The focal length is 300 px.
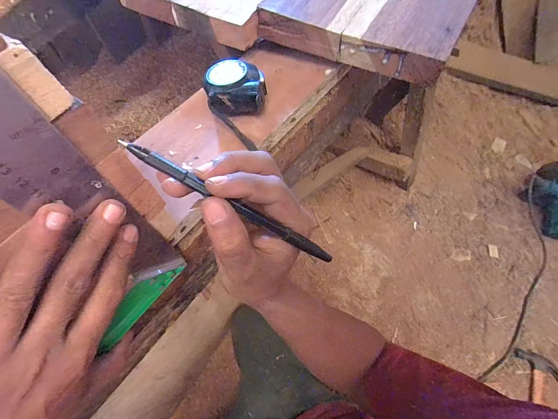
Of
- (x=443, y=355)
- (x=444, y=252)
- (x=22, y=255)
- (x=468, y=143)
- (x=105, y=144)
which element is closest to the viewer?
(x=22, y=255)

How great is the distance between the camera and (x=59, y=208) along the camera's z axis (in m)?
0.157

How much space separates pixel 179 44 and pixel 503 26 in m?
1.456

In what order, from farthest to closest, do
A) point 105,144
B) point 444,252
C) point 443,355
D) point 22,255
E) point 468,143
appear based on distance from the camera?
point 468,143, point 444,252, point 443,355, point 105,144, point 22,255

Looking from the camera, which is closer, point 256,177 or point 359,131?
point 256,177

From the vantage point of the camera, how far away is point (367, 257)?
3.255ft

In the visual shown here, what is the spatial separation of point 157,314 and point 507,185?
1.254m

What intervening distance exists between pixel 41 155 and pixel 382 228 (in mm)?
1018

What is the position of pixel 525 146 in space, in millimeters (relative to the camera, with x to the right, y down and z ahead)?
(982, -249, 1190)

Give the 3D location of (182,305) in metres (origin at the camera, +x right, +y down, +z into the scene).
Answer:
(-0.115, 0.114, 0.355)

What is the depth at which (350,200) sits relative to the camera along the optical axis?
3.552 ft

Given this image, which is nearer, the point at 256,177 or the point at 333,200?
the point at 256,177

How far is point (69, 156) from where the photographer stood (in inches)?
6.23

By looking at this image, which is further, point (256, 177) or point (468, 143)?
point (468, 143)

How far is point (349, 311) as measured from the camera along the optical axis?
2.954 ft

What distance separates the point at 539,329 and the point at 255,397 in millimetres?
830

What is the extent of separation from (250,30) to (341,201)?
0.792 m

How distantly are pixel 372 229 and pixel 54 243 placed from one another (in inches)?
38.77

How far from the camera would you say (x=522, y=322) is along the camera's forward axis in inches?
34.16

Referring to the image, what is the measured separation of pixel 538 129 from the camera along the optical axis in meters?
1.223

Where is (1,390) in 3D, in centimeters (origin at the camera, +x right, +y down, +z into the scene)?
(-14.2, 9.2, 15.3)

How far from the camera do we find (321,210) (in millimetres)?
1066

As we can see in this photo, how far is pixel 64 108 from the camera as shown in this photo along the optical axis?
14.8cm
